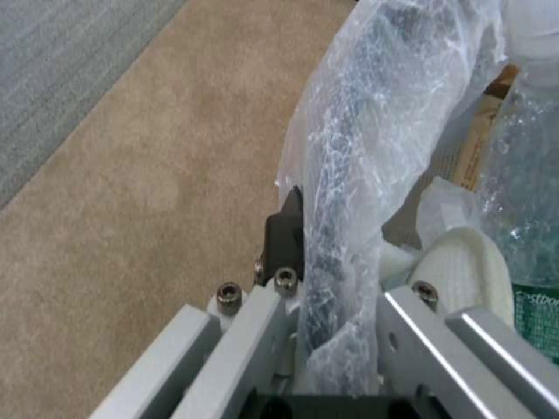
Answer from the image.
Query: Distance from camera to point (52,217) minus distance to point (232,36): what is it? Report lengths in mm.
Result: -291 mm
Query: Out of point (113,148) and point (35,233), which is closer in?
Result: point (35,233)
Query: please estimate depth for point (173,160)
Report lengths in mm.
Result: 553 mm
